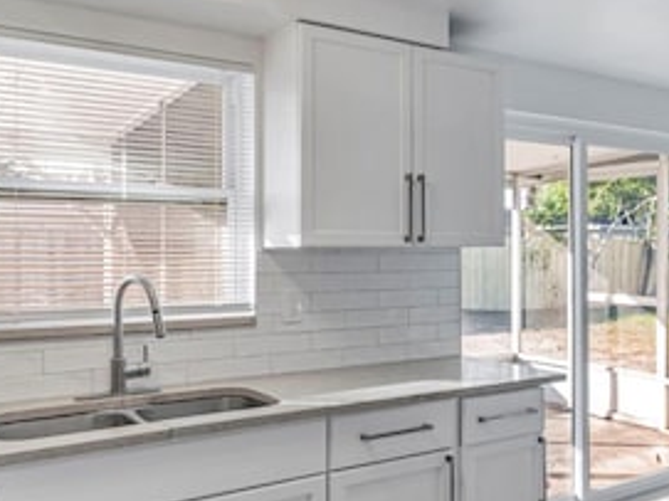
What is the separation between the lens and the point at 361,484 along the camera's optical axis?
2.40m

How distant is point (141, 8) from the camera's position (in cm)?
271

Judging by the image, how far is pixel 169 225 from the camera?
2921 mm

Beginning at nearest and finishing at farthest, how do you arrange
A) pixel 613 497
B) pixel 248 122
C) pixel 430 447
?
pixel 430 447
pixel 248 122
pixel 613 497

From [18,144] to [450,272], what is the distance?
1.79 m

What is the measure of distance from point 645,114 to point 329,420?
2.85 metres

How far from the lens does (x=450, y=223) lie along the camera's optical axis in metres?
3.01

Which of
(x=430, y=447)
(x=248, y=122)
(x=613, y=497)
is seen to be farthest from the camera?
(x=613, y=497)

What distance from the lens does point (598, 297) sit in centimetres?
415

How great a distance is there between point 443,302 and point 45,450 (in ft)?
6.28

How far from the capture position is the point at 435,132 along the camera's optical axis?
9.80ft

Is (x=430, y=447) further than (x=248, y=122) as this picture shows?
No

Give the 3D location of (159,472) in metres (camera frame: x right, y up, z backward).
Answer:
(-0.45, -0.59, -2.09)

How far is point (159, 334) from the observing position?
2581 millimetres

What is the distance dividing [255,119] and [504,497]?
1.70 m

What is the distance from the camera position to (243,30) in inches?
115

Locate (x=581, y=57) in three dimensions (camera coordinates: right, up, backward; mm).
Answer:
(1239, 962, -3676)

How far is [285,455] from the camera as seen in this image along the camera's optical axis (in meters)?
2.28

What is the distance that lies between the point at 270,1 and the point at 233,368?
1.33 metres

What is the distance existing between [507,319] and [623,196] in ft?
3.65

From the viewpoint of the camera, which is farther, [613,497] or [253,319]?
[613,497]

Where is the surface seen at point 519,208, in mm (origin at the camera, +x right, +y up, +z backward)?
(997, 223, -3961)
